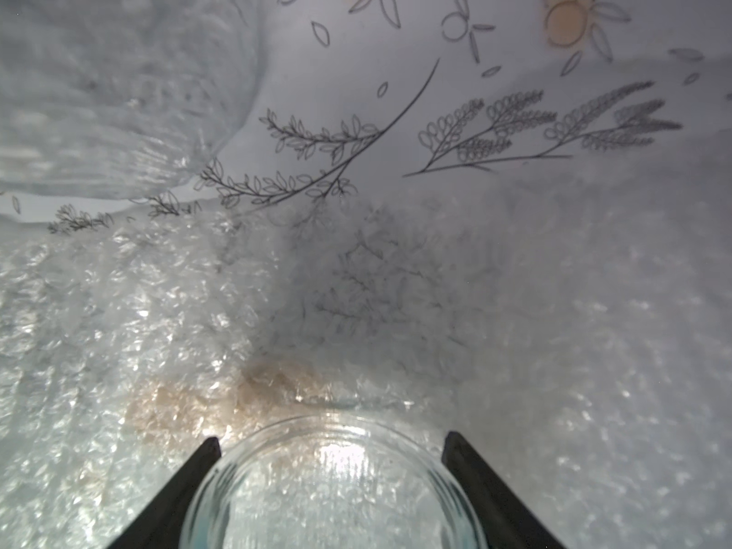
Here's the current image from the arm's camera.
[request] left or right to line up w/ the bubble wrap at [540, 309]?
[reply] That's right.
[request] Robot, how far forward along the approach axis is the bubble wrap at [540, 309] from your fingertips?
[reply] About 1.9 cm along the axis.
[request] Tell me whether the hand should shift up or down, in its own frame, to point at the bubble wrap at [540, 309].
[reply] Move up.
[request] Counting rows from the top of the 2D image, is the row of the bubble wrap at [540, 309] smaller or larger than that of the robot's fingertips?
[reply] The row number is smaller for the bubble wrap at [540, 309].
